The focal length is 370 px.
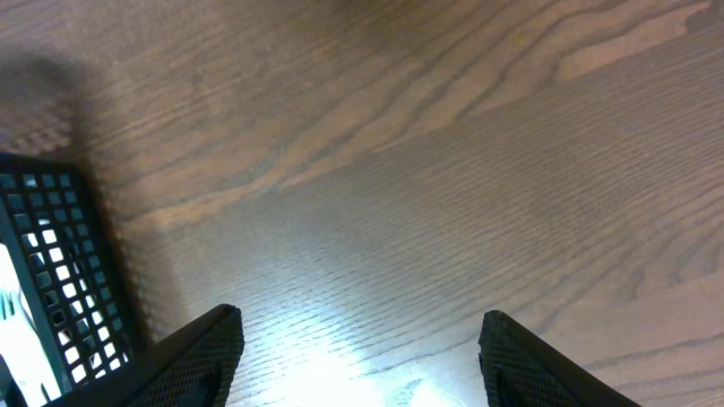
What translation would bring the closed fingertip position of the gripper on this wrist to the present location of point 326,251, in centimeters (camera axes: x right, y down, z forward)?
(-2.5, 0.4, 19.2)

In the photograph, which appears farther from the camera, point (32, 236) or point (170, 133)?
point (170, 133)

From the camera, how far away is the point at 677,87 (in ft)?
0.893

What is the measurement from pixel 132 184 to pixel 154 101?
67 mm

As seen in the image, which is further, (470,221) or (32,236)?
(470,221)

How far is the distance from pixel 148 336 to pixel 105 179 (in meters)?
0.129

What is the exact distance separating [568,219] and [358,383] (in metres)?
0.210

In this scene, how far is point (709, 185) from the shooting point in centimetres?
27.8

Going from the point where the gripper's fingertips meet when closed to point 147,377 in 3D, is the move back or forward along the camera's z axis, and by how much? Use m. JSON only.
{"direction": "back", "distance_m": 0.033}

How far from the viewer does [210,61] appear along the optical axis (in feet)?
0.904

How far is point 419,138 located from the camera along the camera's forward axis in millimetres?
278

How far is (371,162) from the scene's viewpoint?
28.0 centimetres

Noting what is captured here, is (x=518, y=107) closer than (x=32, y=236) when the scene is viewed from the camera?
No

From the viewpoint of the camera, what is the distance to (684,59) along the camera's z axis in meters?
0.270

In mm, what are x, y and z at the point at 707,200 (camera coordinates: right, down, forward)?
(268, -1, 279)

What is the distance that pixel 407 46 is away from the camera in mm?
273

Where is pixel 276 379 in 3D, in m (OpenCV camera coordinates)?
(-0.066, 0.144, 0.296)

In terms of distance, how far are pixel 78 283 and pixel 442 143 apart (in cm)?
27.2

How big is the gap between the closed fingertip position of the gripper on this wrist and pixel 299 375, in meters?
0.232

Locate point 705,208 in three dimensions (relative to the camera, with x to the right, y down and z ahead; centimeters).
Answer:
(26.6, 0.5, 28.0)

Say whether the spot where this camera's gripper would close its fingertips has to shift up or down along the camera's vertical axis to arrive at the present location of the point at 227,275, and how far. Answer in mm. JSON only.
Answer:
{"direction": "down", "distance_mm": 23}

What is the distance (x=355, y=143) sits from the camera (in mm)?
279

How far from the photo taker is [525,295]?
0.943 feet

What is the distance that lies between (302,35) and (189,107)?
0.334 feet

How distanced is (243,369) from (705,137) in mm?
400
